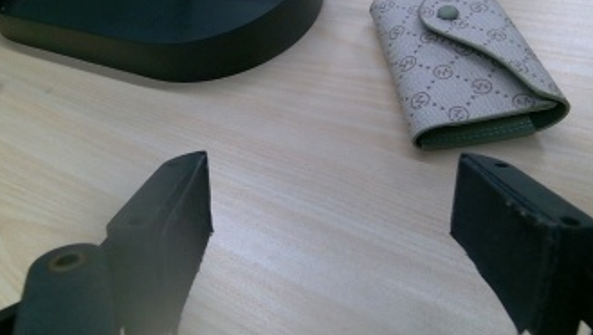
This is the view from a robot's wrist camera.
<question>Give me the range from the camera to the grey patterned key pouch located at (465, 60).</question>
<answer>18.0 cm</answer>
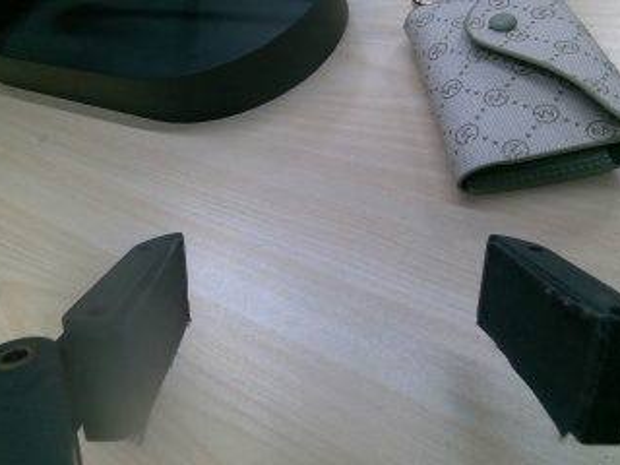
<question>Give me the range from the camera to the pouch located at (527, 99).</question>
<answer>15.6 cm</answer>
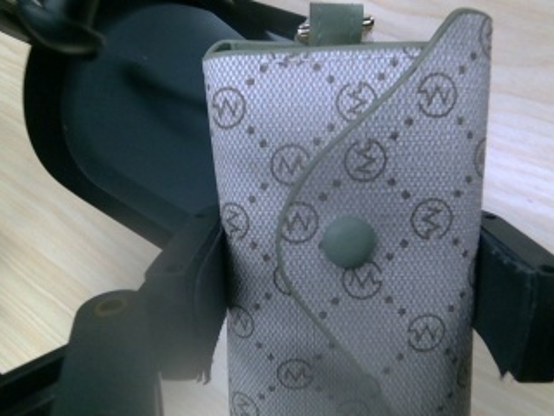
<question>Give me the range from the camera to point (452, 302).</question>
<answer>7.4 cm</answer>
